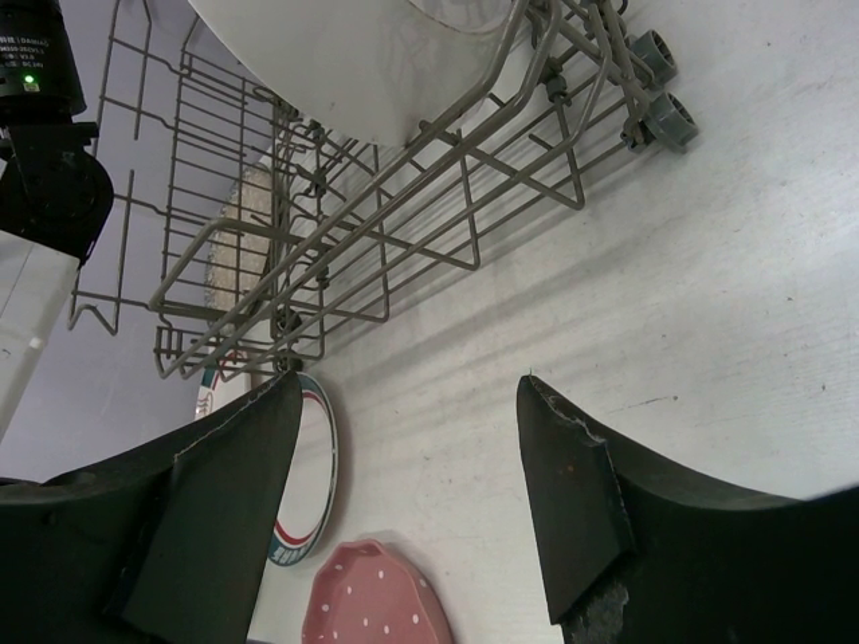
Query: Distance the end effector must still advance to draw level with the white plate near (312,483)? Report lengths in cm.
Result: Roughly 13.9 cm ahead of the tips.
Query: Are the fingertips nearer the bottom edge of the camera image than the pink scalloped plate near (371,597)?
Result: No.
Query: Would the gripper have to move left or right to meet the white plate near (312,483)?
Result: Left for the white plate near (312,483).
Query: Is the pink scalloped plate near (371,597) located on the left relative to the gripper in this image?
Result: yes
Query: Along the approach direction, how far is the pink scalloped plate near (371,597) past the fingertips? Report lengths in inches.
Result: That'd be 0.8 in.
